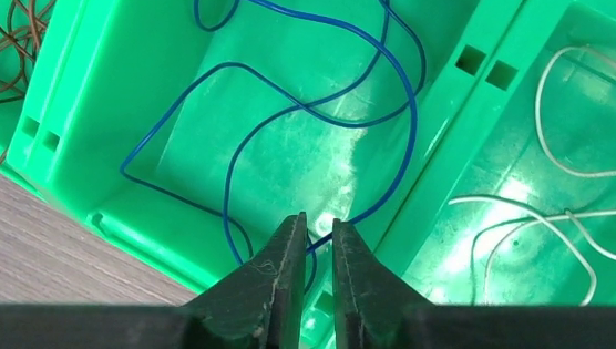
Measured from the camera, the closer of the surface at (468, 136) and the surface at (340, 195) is the surface at (468, 136).
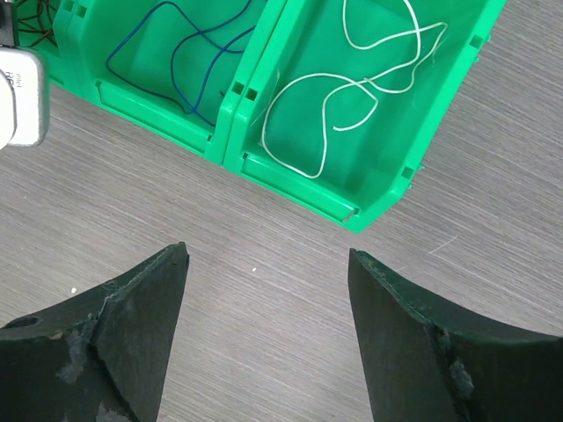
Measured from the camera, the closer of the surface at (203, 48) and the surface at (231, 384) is the surface at (203, 48).
